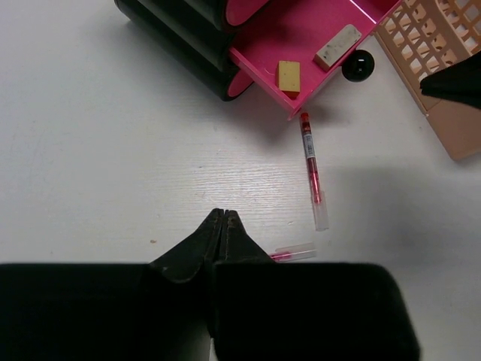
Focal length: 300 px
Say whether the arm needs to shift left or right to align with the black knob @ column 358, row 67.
It's right for the black knob @ column 358, row 67.
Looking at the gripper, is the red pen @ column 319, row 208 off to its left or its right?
The answer is right.
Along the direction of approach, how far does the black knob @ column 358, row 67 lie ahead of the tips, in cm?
The black knob @ column 358, row 67: 18.6 cm.
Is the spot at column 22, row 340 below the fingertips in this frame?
Yes.
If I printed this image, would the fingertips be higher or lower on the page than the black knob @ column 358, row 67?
The fingertips are lower in the image.
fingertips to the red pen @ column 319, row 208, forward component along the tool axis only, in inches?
It's 4.4 in.
